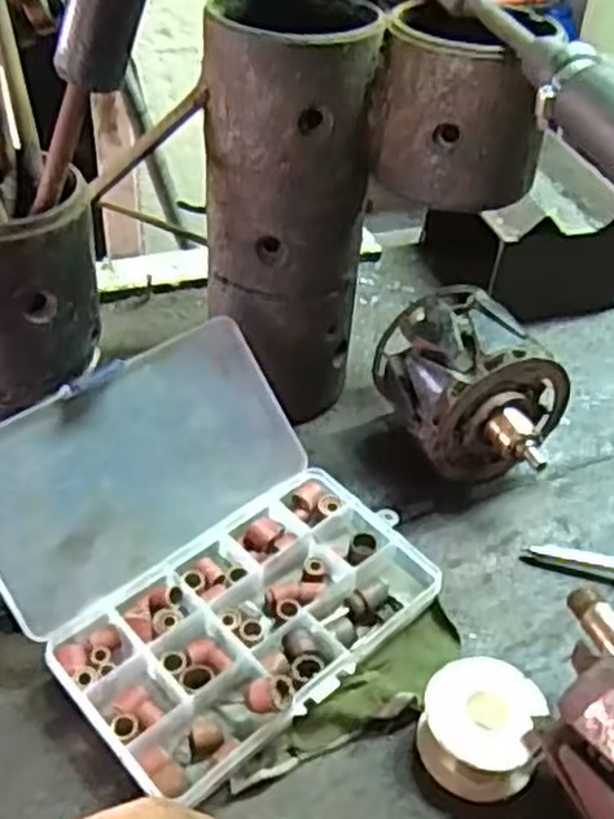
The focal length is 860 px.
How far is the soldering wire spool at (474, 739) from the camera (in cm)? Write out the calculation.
Edges: (481, 656), (481, 804)
Actual size ≈ 6.6 cm
Size in pixels = 804 − 656 = 148 px
Distance = focal length × actual size / size in pixels = 860 × 6.6 / 148 = 38.4 cm
